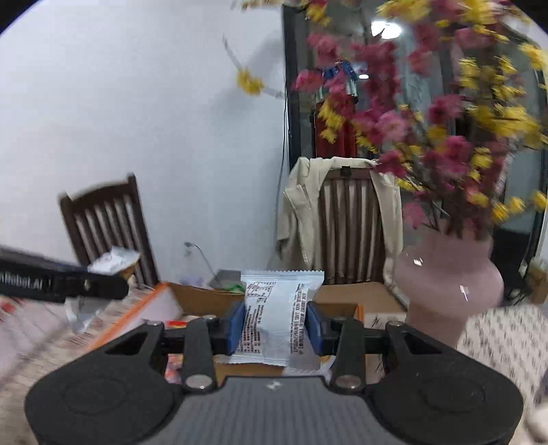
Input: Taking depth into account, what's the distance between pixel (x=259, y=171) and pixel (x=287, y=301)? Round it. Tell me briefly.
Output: Around 155 cm.
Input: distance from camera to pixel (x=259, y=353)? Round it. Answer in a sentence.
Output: The depth is 12 cm.
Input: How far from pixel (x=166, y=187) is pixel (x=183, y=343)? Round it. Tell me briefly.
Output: ~132 cm
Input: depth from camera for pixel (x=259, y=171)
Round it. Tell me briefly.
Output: 159 cm or so.
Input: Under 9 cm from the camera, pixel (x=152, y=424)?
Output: Yes.
